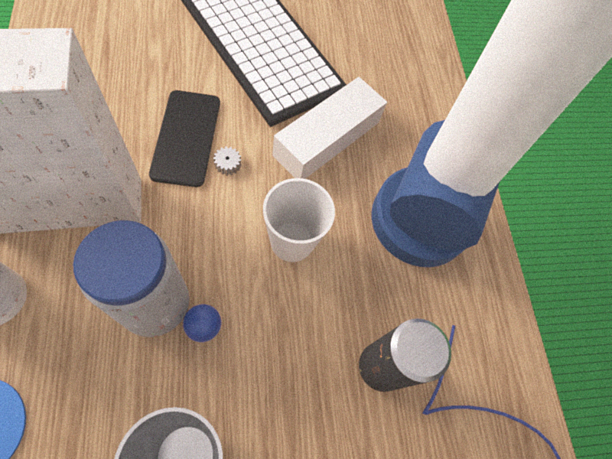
Compared with the phone at pixel (185,139), is the ball at pixel (202,323) farther from the camera? Answer: no
Compared with the can at pixel (406,356), is the keyboard at pixel (267,55) farther from the camera? Answer: yes
Compared with the surface at (99,242), is the surface at (333,86) farther from the camera? Answer: yes
